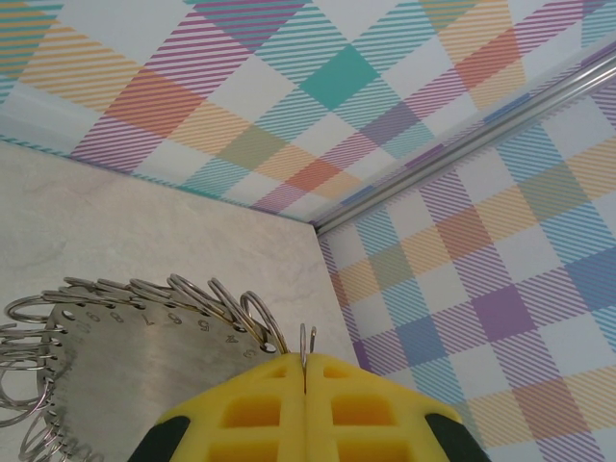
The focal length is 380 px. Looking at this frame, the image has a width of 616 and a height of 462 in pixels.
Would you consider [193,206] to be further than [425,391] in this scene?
No

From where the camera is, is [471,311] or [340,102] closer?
[340,102]

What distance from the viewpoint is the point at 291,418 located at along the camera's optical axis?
0.063 meters

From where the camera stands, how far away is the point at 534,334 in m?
0.692

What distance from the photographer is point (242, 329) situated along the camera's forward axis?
0.116 meters

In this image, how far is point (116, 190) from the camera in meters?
0.517

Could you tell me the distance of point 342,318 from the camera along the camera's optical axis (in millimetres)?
838

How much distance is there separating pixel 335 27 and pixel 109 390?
1.448ft

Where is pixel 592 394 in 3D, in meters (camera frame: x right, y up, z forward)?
(0.491, -0.274, 0.633)

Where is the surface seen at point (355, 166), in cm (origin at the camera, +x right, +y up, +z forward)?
(10.8, 13.2, 76.8)

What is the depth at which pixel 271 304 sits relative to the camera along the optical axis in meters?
0.665

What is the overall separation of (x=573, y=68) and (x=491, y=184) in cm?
23.9

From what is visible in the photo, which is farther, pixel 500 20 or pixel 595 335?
pixel 595 335

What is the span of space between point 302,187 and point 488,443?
2.003 ft

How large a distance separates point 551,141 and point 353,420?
2.693ft

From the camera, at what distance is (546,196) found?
0.709 metres

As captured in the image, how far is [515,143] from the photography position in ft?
2.467

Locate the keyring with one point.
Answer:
(145, 355)
